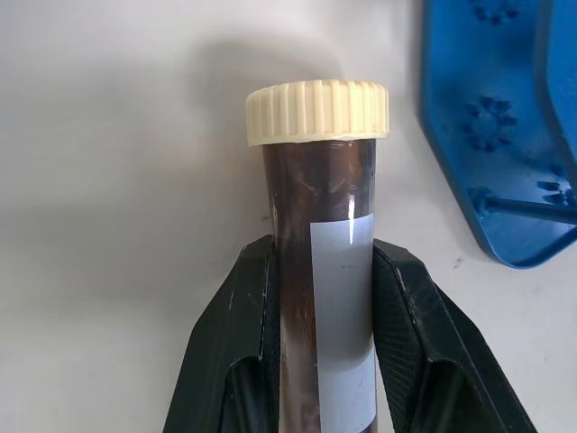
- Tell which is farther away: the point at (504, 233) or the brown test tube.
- Looks like the point at (504, 233).
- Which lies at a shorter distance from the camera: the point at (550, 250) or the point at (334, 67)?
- The nearer one is the point at (334, 67).
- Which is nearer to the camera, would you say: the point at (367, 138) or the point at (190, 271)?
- The point at (367, 138), by the look of it.
